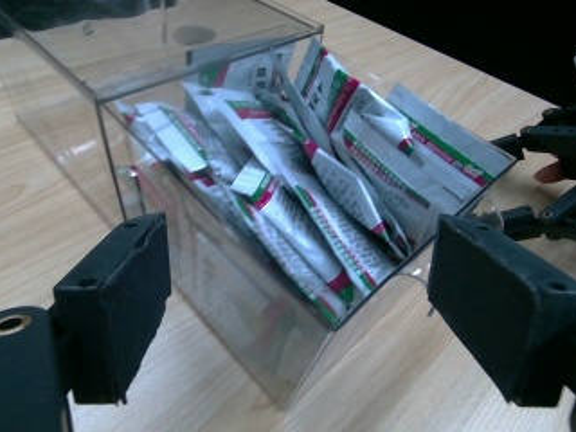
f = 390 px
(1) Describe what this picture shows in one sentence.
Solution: A clear plastic container filled with white, red and green printed packets sits on a light wood-grain surface, with black gripper jaws on either side of the view.
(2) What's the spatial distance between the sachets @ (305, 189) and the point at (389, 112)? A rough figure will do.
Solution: approx. 0.06 m
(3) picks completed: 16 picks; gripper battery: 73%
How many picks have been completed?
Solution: 16 picks have been completed.
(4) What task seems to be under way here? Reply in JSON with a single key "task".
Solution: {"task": "picking packets from a clear container"}
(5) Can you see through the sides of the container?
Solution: Yes, it's clear.
